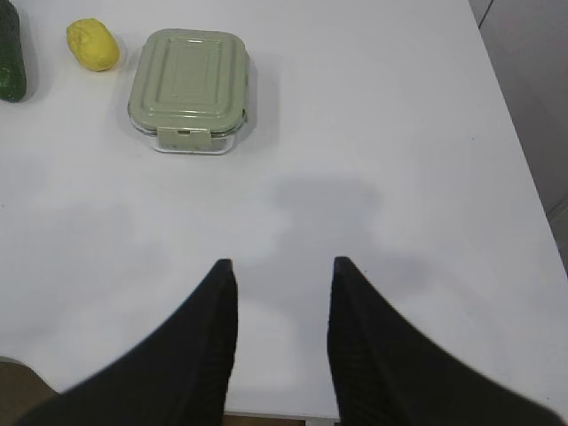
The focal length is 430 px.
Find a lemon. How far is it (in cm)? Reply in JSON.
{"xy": [93, 45], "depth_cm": 45.9}
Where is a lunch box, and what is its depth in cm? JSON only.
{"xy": [188, 87], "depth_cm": 40.4}
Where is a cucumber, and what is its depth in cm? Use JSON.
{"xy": [11, 55], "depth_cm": 44.3}
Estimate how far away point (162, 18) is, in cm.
55.5
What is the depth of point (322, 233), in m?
0.398
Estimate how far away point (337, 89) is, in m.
0.511
